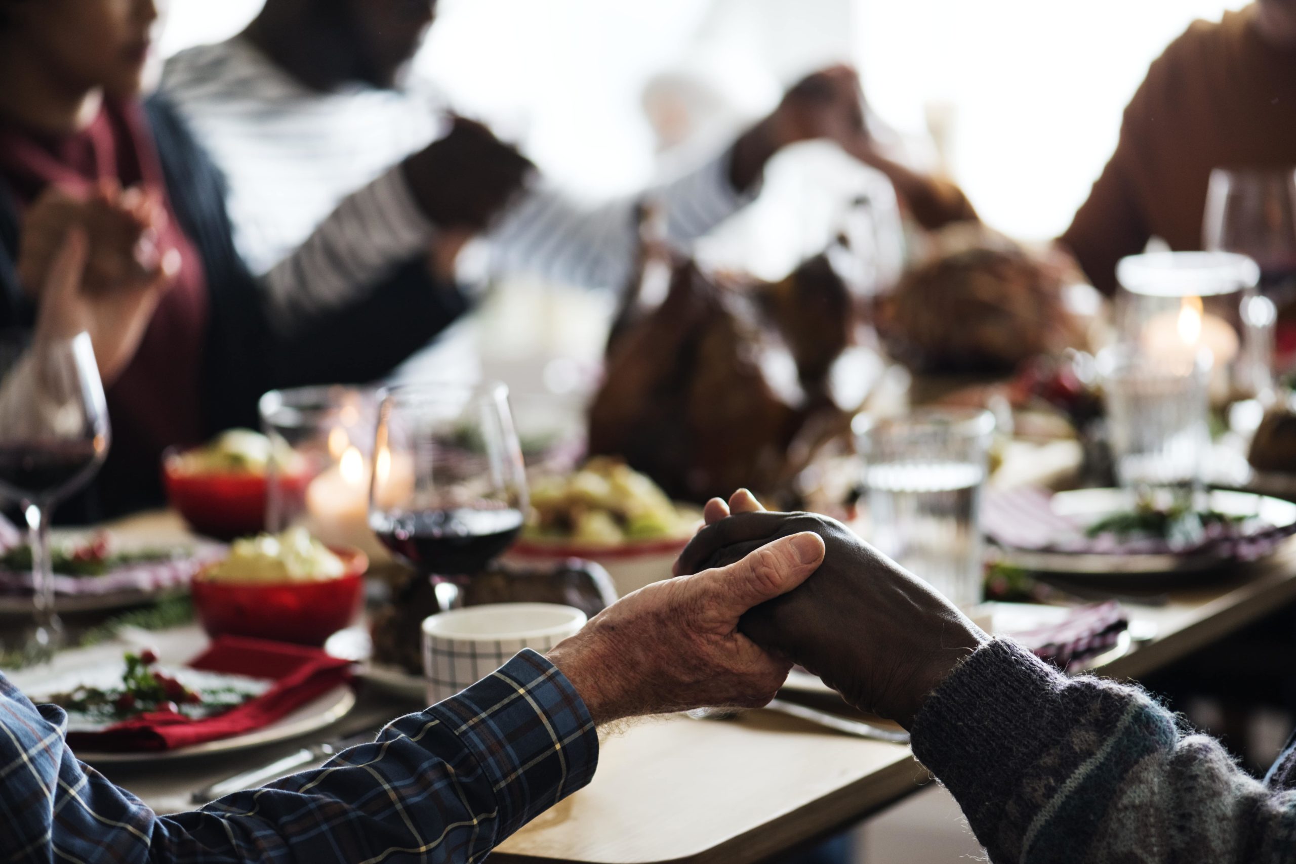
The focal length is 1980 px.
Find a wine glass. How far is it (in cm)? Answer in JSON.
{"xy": [447, 479], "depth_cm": 127.1}
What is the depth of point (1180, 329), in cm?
224.1
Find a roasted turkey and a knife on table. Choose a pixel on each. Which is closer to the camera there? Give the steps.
Roasted turkey: at (727, 376), depth: about 182.2 cm
Knife on table: at (280, 767), depth: about 118.3 cm
Compare the depths: 118.3 < 182.2
Closer: knife on table
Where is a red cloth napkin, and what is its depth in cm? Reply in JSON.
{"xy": [241, 719], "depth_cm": 123.0}
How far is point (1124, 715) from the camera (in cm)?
100.6
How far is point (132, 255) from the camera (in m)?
1.94
